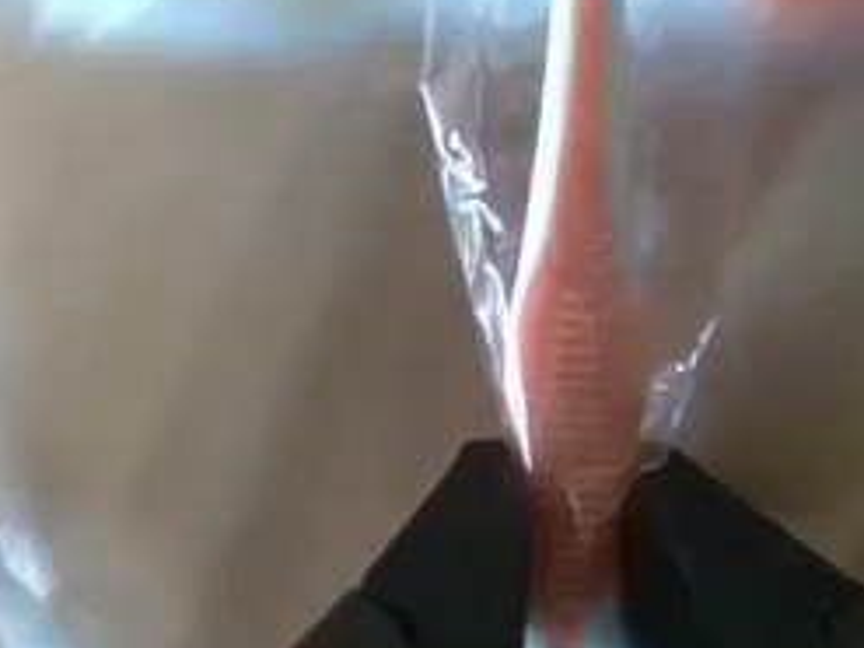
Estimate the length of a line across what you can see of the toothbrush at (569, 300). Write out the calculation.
Real size ≈ 1.1 cm
Edges: (512, 300), (635, 301)
Size in pixels = √((635 - 512)² + (301 - 300)²) = 123 px
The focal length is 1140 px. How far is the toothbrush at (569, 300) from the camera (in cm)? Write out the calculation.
Distance = focal length · real size / size in pixels = 1140 · 1.1 / 123 = 10.2 cm
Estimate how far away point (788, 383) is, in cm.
10.2
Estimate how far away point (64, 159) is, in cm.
12.6
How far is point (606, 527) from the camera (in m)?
0.092
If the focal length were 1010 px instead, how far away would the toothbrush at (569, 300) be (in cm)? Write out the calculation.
Distance = focal length · real size / size in pixels = 1010 · 1.1 / 123 = 9.0 cm
